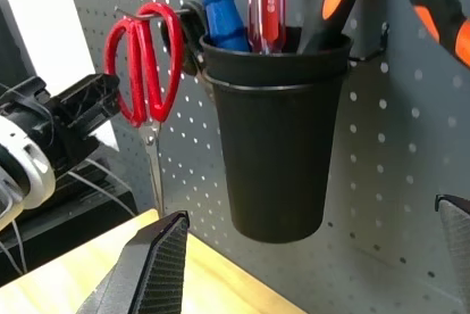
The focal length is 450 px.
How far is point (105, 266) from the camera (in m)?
0.52
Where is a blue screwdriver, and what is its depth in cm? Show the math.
Position in the image: (221, 17)
Endpoints: (208, 21), (238, 13)
Span in the image = √((238 − 208)² + (21 − 13)²) = 31 px
Actual span ≈ 1.6 cm
Depth = focal length × actual span / span in the image = 450 × 1.6 / 31 = 23.2 cm
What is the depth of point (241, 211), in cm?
26.9
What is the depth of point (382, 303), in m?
0.37
